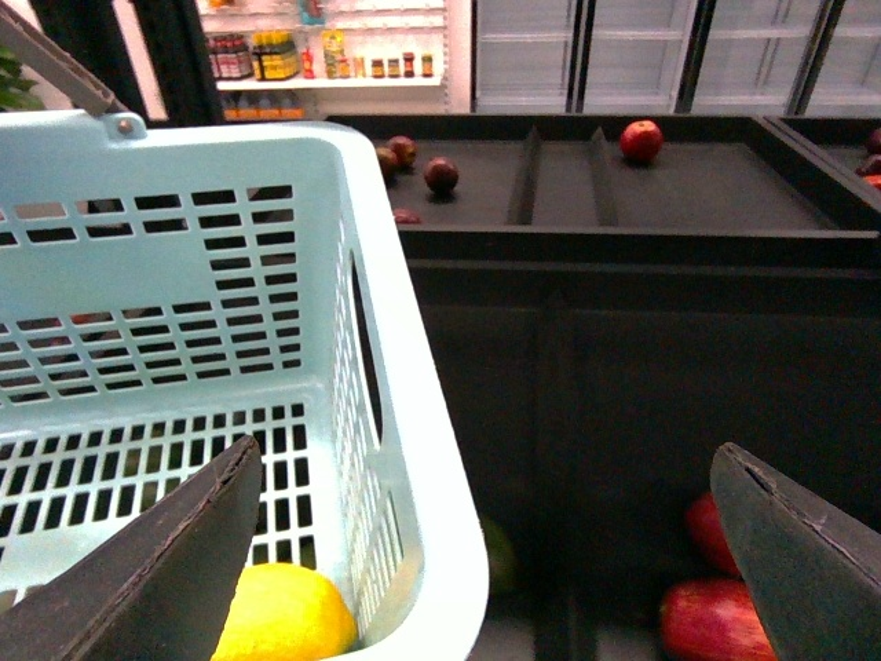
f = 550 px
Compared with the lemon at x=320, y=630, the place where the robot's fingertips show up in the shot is higher.
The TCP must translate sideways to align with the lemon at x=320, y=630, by 0.06 m left.
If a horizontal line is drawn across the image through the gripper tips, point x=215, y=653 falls below it.
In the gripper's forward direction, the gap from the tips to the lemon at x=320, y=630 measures 0.06 m.
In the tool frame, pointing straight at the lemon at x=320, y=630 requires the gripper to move down.
